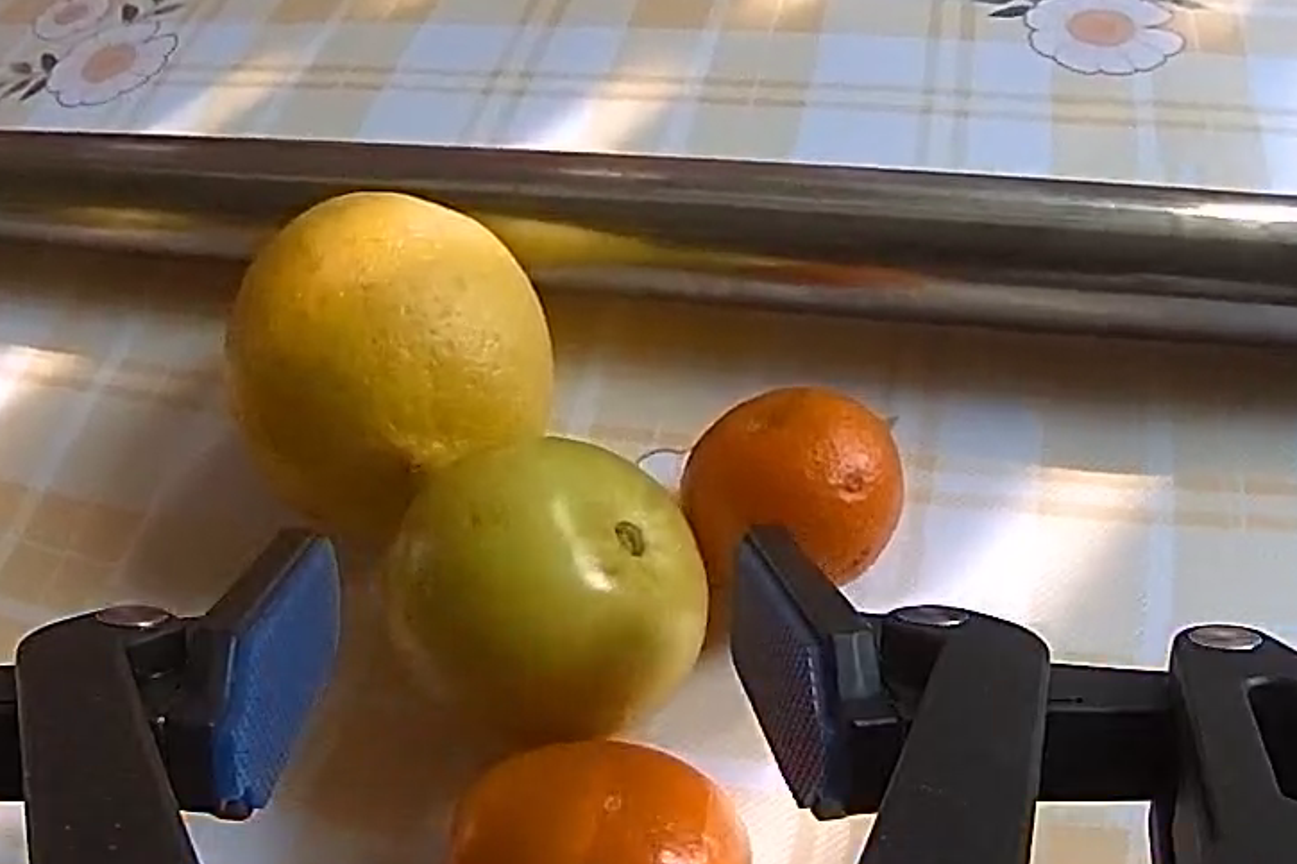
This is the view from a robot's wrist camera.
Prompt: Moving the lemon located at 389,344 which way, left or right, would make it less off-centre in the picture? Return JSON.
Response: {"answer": "right"}

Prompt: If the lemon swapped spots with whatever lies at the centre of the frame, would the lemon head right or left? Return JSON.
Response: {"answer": "right"}

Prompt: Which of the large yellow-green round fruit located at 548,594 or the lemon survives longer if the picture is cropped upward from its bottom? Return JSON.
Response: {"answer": "the lemon"}

